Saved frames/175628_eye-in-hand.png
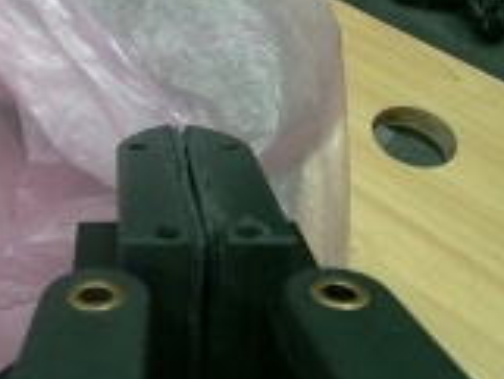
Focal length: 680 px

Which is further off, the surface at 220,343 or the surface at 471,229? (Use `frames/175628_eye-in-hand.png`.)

the surface at 471,229

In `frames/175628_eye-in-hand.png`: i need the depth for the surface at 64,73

roughly 5.8 inches

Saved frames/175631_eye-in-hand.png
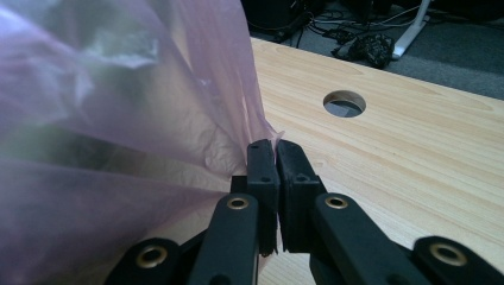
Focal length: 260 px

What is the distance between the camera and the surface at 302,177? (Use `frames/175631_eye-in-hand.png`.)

roughly 3.2 inches

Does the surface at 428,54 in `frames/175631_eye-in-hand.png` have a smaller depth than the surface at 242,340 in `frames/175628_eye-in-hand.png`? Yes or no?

no

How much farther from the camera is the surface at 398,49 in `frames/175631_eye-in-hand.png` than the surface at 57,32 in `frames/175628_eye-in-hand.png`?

48.4 inches

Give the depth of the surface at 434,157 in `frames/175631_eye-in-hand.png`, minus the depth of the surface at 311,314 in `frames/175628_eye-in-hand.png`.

7.1 inches

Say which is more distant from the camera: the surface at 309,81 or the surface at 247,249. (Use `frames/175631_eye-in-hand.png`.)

the surface at 309,81

